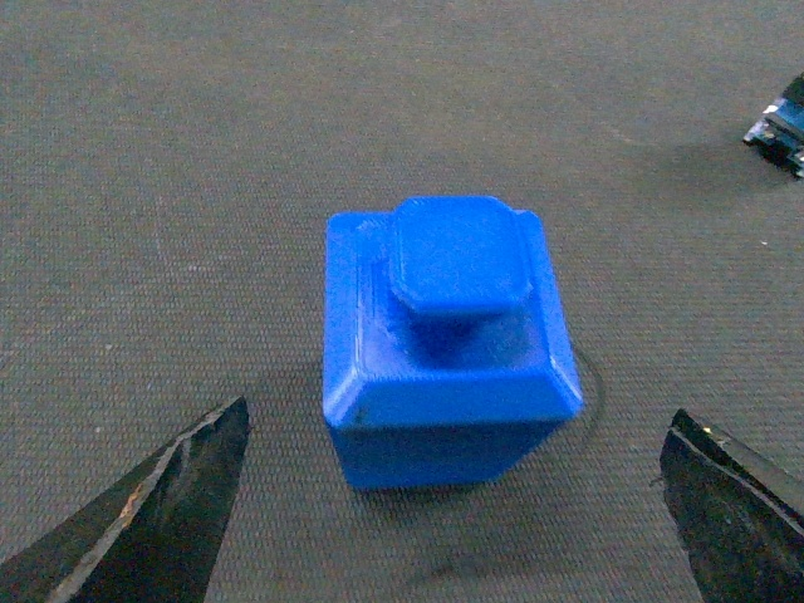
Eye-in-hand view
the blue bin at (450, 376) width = 4.5 centimeters
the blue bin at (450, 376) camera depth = 8.9 centimeters
